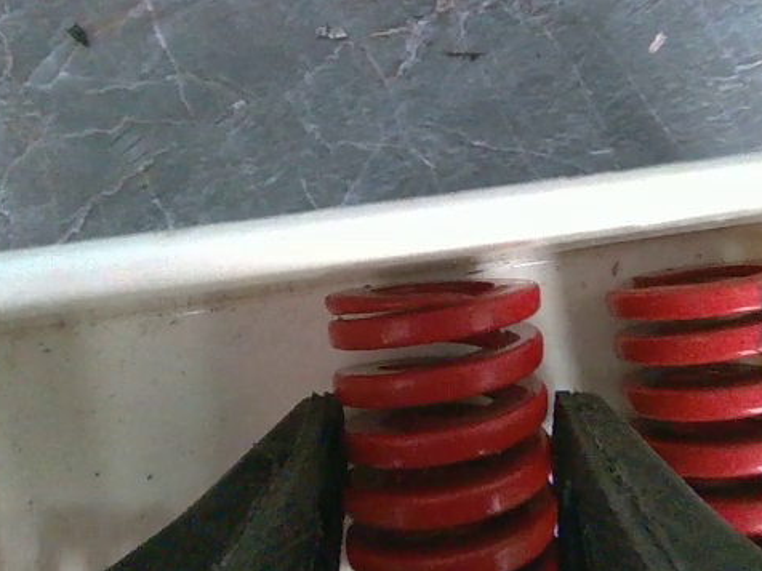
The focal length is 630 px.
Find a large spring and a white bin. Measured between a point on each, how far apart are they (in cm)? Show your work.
Large spring: at (449, 498), depth ≈ 7.5 cm
White bin: at (108, 373), depth ≈ 9.8 cm
Gap across the image ≈ 5.5 cm
Depth gap = 9.8 − 7.5 = 2.3 cm
Straight-line distance = √(gap across the image² + depth gap²) = √(5.5² + 2.3²) = 6.0 cm
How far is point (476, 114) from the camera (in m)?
0.107
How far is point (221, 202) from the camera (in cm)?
10.3
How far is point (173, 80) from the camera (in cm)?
10.3
